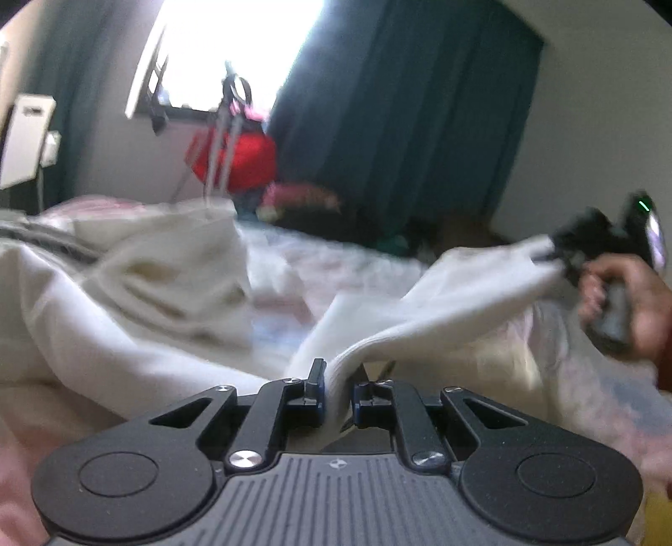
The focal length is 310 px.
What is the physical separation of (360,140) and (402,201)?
45.5 cm

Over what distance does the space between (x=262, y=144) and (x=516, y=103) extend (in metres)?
1.822

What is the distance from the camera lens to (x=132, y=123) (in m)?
1.320

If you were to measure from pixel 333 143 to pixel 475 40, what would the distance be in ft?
4.192

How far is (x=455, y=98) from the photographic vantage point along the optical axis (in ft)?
5.298

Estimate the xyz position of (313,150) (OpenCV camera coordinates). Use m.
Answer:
(-0.136, -0.727, 1.523)

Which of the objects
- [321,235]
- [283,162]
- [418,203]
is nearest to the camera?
[321,235]

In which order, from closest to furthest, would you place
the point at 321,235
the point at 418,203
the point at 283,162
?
the point at 321,235, the point at 283,162, the point at 418,203

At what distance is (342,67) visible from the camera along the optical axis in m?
1.375

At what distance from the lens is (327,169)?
1608 millimetres

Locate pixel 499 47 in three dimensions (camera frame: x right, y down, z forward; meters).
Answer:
(1.103, -1.687, 1.482)

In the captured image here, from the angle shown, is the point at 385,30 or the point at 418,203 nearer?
the point at 385,30

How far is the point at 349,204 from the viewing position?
1.282 metres

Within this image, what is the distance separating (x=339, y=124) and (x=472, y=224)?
101.1 cm

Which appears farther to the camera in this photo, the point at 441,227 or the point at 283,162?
the point at 441,227

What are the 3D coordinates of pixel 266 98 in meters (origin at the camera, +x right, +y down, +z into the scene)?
(-0.416, -1.086, 1.512)

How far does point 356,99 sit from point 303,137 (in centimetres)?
37.2

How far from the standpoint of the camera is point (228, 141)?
3.474 feet

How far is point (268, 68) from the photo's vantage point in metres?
1.441

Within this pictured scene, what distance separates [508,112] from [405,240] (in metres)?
1.396

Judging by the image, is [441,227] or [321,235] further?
[441,227]

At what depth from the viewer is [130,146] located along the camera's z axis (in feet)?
4.497

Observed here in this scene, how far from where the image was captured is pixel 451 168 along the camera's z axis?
1.828 m
